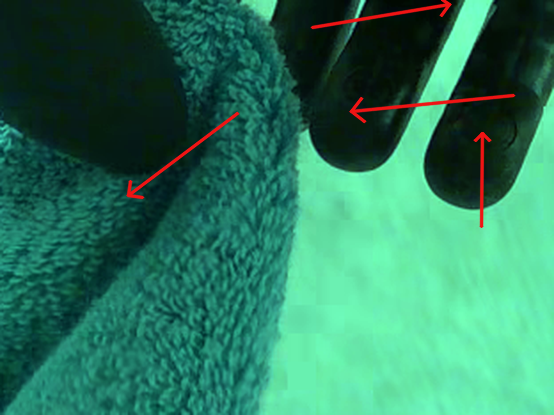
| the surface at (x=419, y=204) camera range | 65.0cm |
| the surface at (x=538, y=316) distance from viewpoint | 62.8cm |
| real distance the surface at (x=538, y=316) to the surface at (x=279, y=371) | 23.8cm |
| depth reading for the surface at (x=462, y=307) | 63.8cm |
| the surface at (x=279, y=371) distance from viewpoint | 66.0cm |
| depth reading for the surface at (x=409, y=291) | 64.6cm |
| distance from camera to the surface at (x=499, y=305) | 63.3cm |
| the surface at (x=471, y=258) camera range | 64.0cm |
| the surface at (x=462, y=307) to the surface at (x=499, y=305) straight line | 3.2cm |
